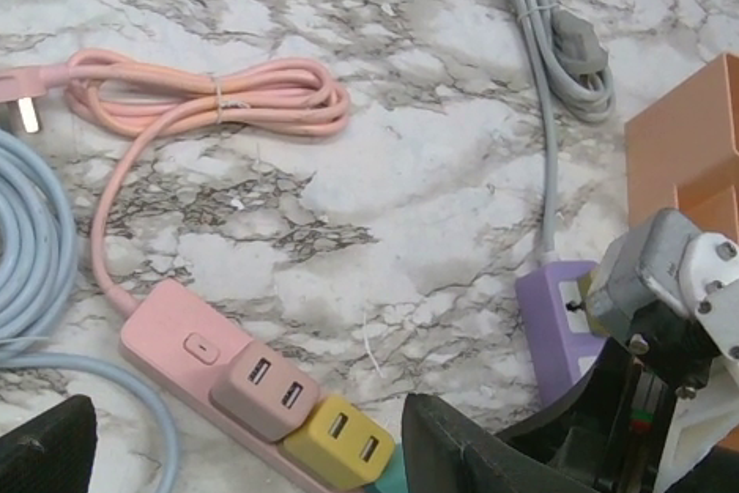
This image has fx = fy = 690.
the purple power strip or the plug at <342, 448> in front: The plug
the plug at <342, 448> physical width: 4.1 cm
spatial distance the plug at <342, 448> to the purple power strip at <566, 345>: 18.9 cm
